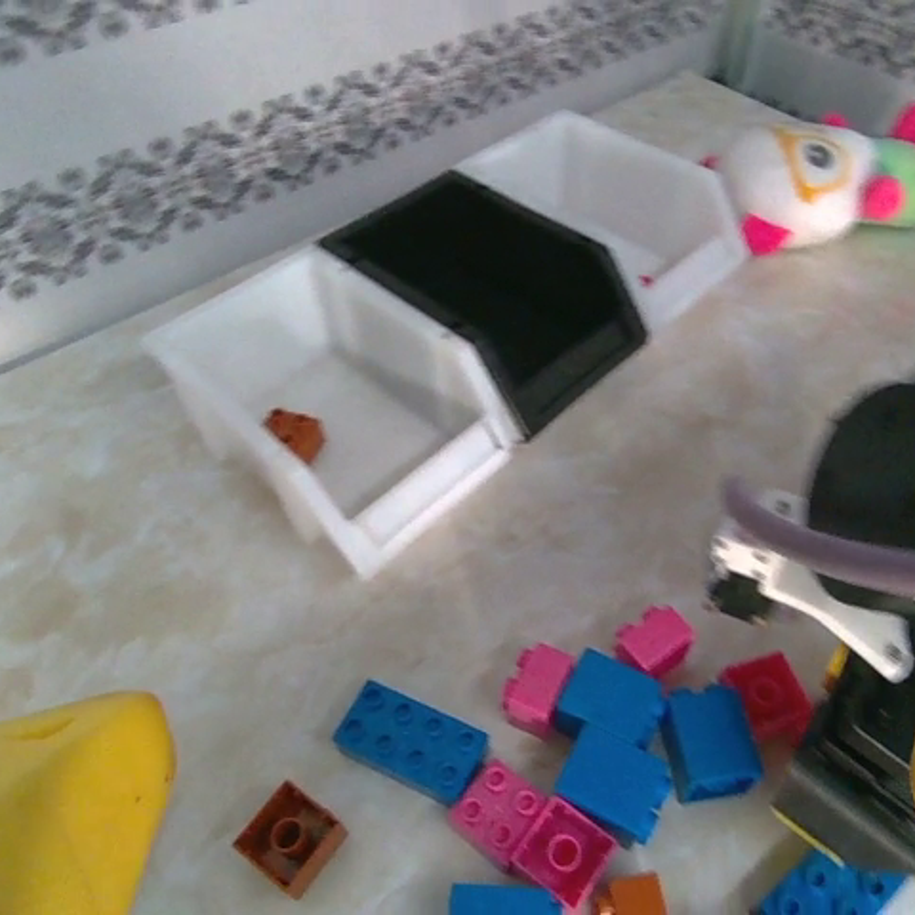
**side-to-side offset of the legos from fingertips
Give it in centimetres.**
right: 3.3 cm

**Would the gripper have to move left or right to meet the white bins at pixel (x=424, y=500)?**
left

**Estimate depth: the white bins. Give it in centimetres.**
39.7 cm

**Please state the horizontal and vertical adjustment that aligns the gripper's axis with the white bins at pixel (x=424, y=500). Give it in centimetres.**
left: 6.1 cm / down: 12.0 cm

